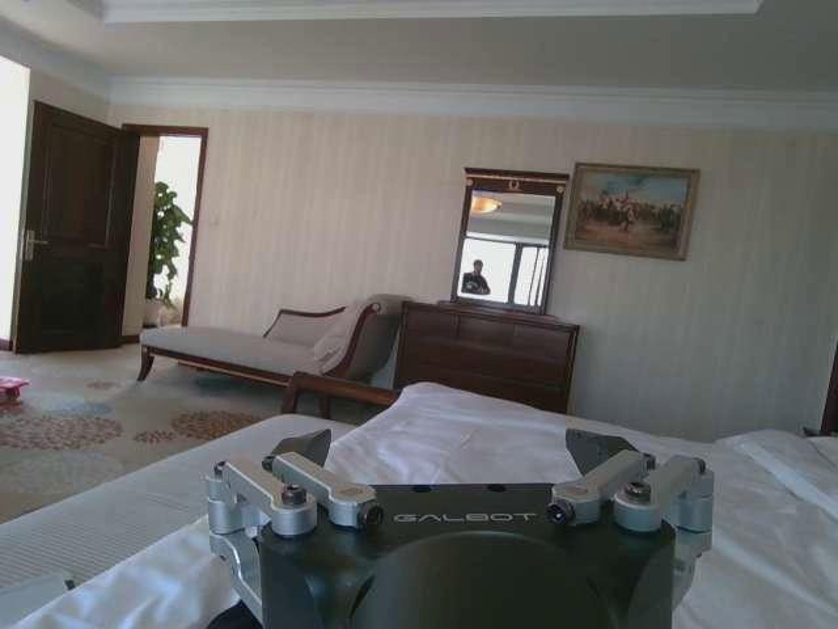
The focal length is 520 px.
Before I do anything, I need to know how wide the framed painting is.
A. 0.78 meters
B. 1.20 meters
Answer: A
